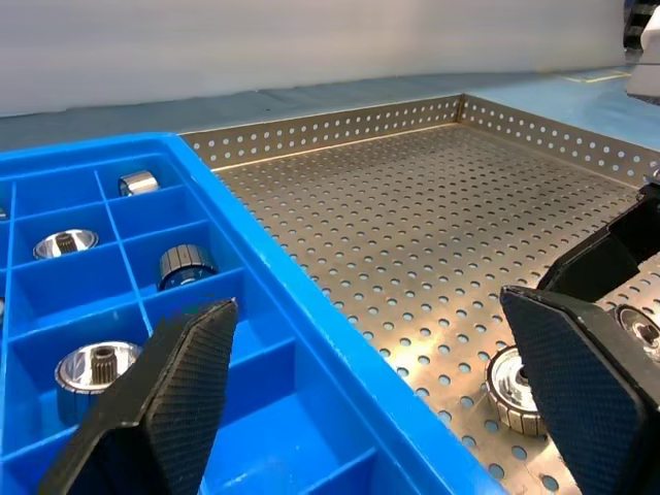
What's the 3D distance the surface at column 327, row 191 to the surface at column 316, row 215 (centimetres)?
4.6 cm
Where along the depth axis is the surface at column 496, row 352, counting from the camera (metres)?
0.214 m
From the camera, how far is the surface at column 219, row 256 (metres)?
0.251 m
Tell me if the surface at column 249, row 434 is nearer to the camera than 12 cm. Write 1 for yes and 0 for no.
0
